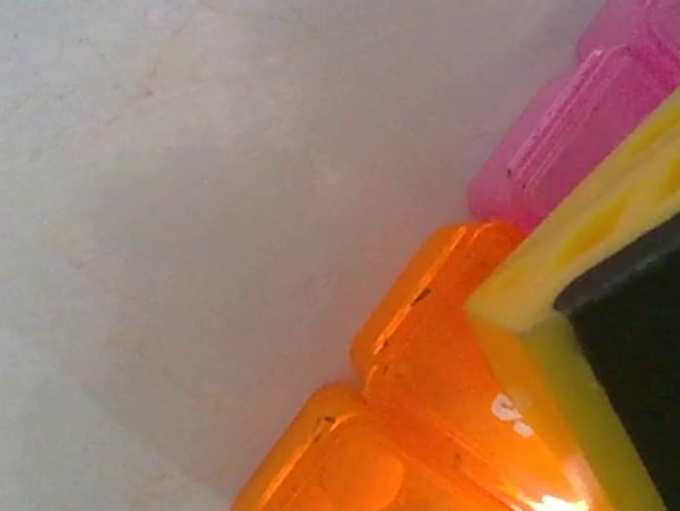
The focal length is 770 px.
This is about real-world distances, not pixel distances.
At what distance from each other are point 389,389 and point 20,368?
5.0cm

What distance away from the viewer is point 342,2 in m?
0.11

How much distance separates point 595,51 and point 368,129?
3.4cm

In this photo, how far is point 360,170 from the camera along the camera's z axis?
0.365ft

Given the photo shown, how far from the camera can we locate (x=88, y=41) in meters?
0.10

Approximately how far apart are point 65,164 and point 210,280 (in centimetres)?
2.5

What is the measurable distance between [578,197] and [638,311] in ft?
0.14

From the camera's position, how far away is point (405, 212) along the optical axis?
11.3 centimetres

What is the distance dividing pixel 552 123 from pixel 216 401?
60 millimetres

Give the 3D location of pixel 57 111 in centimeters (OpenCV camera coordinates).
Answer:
(-3.7, -1.9, 10.4)

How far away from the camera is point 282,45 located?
0.11m

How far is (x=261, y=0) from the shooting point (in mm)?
108

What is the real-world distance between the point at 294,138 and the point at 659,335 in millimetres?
70

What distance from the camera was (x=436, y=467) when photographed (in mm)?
96

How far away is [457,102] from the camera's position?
0.11 metres

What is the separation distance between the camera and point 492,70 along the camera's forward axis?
114mm

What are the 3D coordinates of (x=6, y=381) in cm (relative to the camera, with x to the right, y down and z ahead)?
(-4.4, 1.7, 10.4)

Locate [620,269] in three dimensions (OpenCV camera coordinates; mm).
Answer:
(19, 1, 51)
